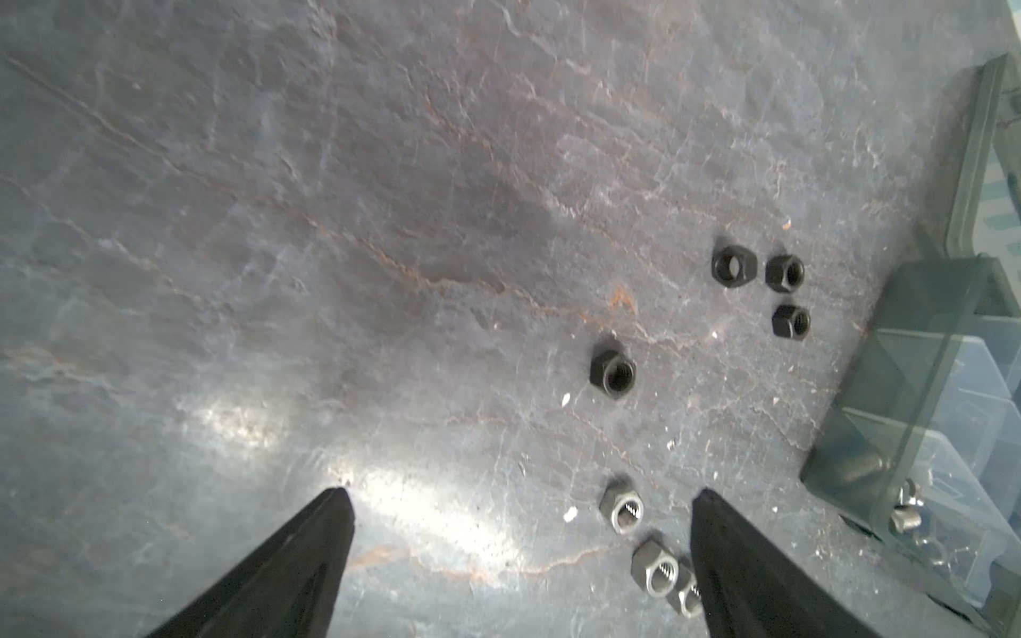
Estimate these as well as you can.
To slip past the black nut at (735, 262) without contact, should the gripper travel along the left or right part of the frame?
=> left
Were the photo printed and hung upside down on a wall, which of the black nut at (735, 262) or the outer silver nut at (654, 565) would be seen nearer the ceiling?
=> the outer silver nut
